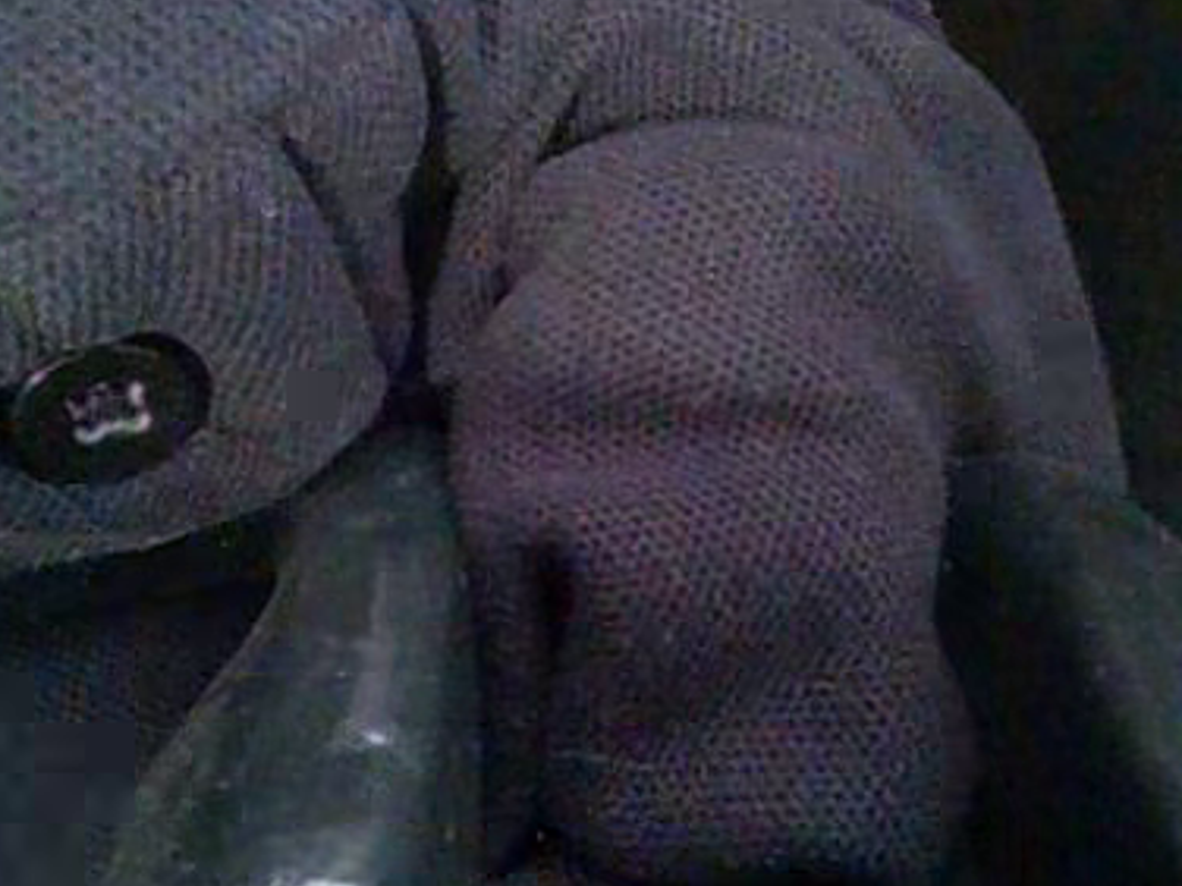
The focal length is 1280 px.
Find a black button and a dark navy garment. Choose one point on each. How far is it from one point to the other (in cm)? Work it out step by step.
Black button: pixel (102, 406), depth ≈ 7.2 cm
Dark navy garment: pixel (715, 501), depth ≈ 7.4 cm
Difference in the image plane ≈ 3.5 cm
Depth difference = 7.4 - 7.2 = 0.2 cm
Total distance = sqrt(difference in the image plane^2 + depth difference^2) = sqrt(3.5^2 + 0.2^2) = 3.5 cm
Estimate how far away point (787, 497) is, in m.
0.07
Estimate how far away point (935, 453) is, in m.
0.09
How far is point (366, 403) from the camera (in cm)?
8.5
